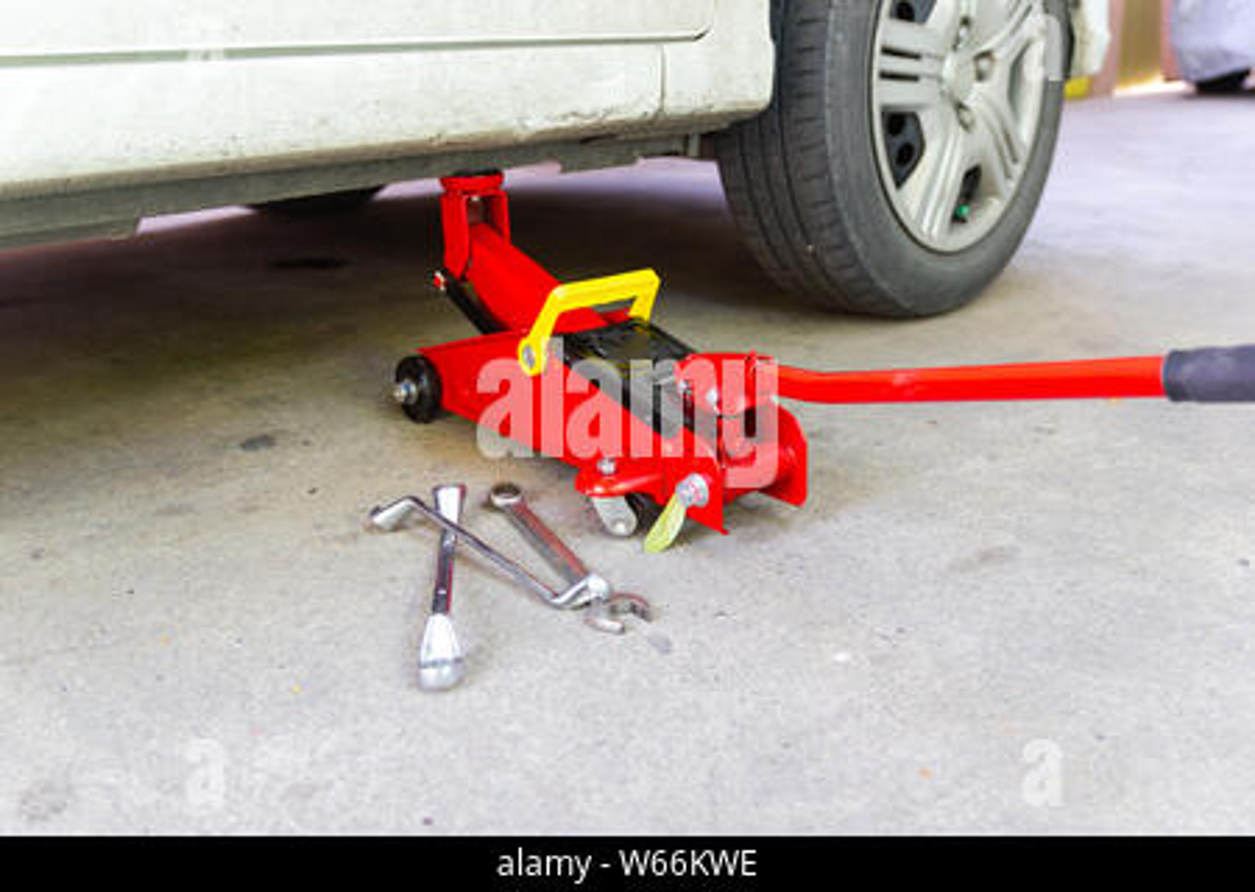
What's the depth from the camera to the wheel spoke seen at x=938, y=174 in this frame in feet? The distance between the lens and the wheel spoke seen at x=938, y=174 is 6.7 feet.
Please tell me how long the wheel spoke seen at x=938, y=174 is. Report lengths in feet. The estimated length of the wheel spoke seen at x=938, y=174 is 0.5 feet.
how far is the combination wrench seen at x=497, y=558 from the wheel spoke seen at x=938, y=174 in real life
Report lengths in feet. As the crow flies, the wheel spoke seen at x=938, y=174 to the combination wrench seen at x=497, y=558 is 2.7 feet.
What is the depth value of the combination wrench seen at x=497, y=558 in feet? The scene depth at the combination wrench seen at x=497, y=558 is 4.8 feet.
